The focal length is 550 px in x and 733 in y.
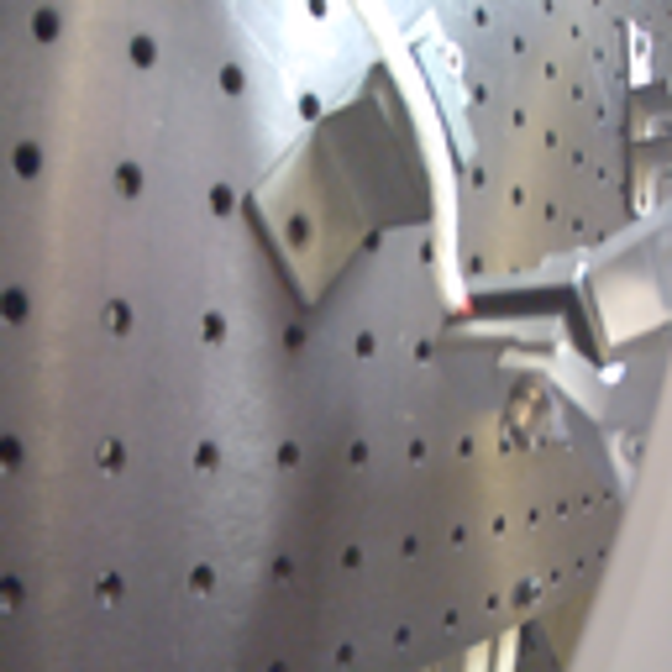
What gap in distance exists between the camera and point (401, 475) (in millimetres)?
180

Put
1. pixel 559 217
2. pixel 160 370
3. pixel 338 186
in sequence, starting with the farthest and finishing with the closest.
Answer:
pixel 559 217 → pixel 338 186 → pixel 160 370

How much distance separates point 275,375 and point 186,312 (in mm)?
29

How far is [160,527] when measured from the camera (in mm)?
131

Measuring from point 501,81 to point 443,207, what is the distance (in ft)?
0.328

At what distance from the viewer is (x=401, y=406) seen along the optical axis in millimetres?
179

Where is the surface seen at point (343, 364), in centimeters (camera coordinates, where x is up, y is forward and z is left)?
(-0.6, 16.5, -0.1)

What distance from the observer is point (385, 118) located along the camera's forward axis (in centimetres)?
13.5

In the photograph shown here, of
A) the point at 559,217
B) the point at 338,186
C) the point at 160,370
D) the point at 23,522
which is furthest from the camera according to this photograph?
the point at 559,217

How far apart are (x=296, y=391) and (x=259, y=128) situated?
56mm

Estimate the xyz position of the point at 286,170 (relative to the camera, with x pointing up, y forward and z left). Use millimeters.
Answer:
(34, 146, 15)

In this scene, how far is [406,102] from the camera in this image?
0.131m

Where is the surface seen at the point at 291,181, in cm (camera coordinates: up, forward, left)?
(3.3, 14.8, 1.3)

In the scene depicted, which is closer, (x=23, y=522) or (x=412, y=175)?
(x=23, y=522)

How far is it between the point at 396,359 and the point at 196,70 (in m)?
0.091

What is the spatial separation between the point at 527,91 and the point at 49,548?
0.711ft

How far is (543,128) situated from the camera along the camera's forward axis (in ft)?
0.743

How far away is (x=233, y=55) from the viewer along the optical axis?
13.9 cm

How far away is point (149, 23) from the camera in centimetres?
12.5

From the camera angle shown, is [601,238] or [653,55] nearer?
[601,238]

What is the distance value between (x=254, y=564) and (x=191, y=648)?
2.5 cm

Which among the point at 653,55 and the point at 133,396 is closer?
the point at 133,396

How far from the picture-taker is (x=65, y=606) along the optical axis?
0.380 feet
